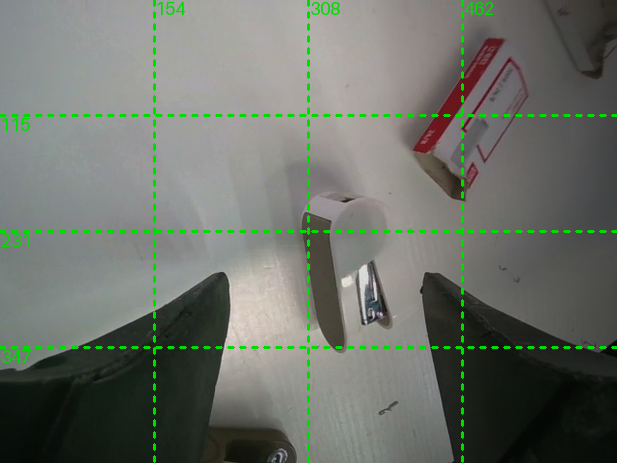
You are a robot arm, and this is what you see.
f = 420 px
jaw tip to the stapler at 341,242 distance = 2 centimetres
